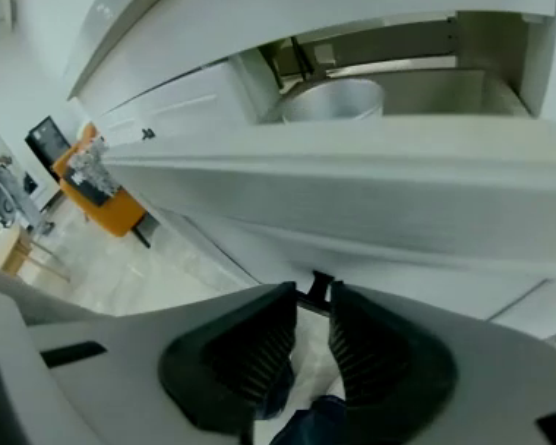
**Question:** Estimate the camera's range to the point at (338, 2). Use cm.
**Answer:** 10.3 centimetres

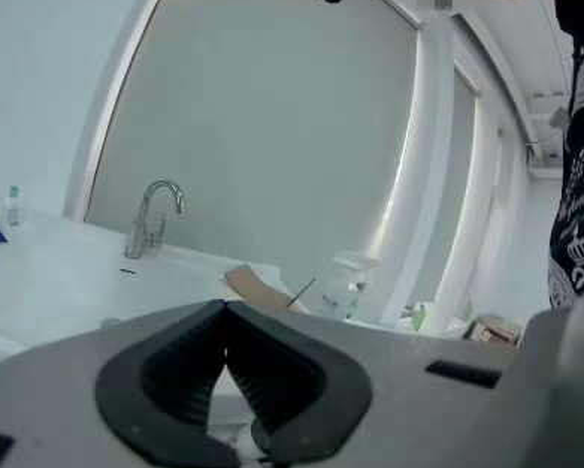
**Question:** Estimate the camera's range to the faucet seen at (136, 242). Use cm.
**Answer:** 54.6 centimetres

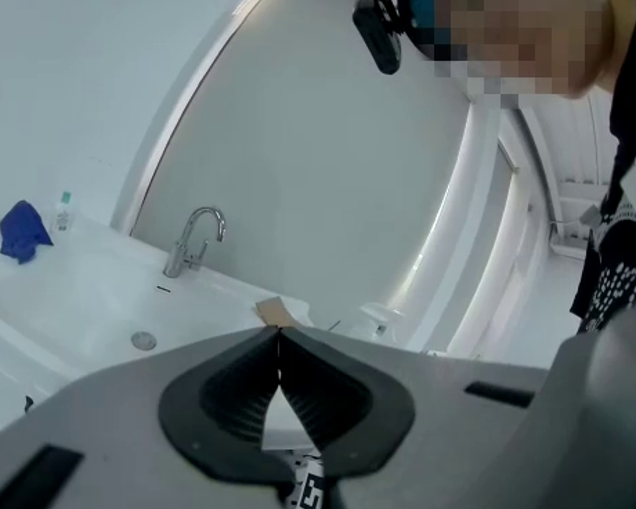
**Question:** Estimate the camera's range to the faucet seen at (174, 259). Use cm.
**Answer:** 53.0 centimetres

